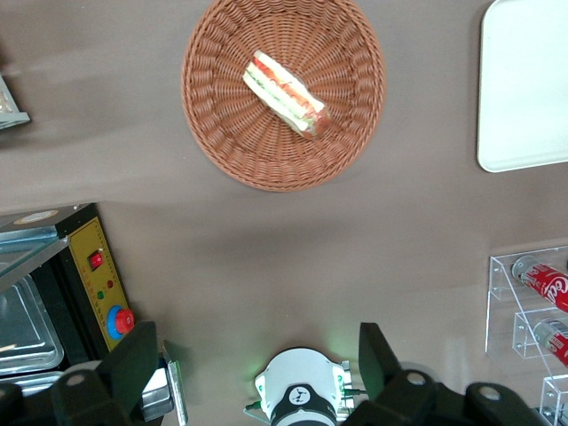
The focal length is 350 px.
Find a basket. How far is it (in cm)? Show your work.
Position in the image: (230, 152)
Edges: (182, 95), (384, 95)
Size in the image = 384 - 182 = 202 px
True size ≈ 29.2 cm
Distance = focal length * true size / size in the image = 350 * 29.2 / 202 = 50.6 cm
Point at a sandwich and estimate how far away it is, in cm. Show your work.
Position in the image: (287, 91)
Edges: (272, 110), (299, 80)
Size in the image = sqrt((299 - 272)^2 + (110 - 80)^2) = 40 px
True size ≈ 5.2 cm
Distance = focal length * true size / size in the image = 350 * 5.2 / 40 = 45.5 cm
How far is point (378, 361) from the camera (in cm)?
11.6
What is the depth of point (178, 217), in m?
0.608
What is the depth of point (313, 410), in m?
0.571
